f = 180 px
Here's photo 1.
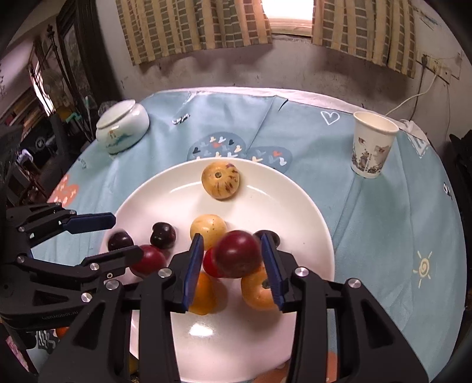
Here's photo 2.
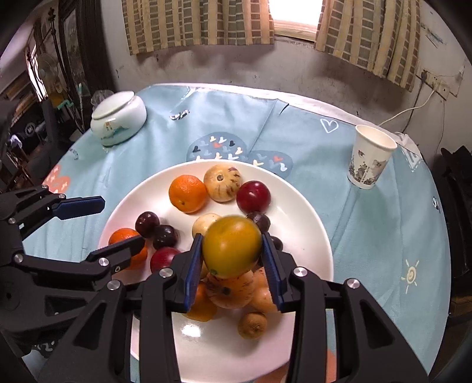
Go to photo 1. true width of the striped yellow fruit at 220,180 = 4.7 centimetres
